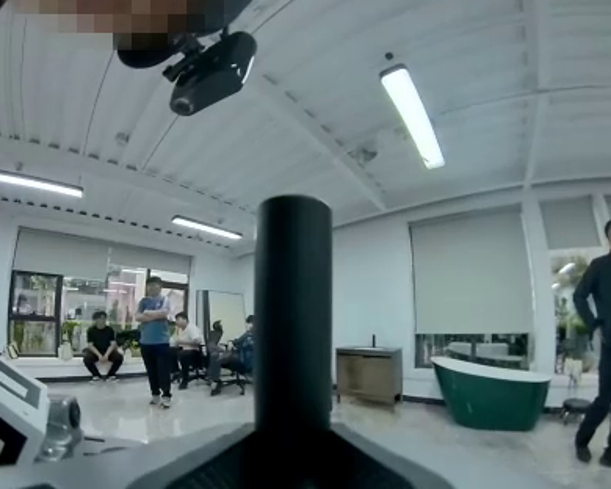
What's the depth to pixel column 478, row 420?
152.8 cm.
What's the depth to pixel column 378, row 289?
322.4 cm.
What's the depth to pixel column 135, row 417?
158.7 cm.
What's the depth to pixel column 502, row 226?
251.4 cm.
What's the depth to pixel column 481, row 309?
240.8 cm.
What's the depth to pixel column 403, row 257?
314.7 cm.
